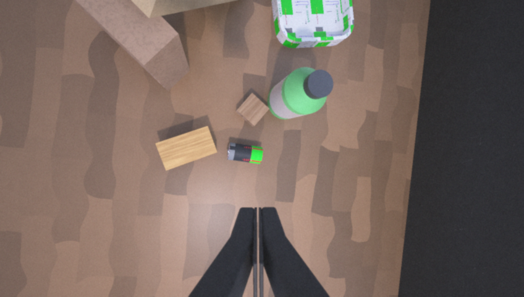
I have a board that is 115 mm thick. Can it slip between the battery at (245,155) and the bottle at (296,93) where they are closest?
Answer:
nope
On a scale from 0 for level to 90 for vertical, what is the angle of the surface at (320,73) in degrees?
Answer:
0°
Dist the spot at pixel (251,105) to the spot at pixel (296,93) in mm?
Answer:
93 mm
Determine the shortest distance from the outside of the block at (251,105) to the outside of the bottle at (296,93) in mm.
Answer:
4 mm
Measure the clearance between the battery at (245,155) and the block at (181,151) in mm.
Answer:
15 mm
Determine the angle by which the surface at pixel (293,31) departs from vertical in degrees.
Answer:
90°
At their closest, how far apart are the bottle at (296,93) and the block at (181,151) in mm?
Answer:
100 mm
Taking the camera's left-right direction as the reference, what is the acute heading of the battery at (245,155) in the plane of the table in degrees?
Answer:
9°
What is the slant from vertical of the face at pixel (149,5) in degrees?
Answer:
42°
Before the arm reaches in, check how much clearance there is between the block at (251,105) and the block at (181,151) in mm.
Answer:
48 mm
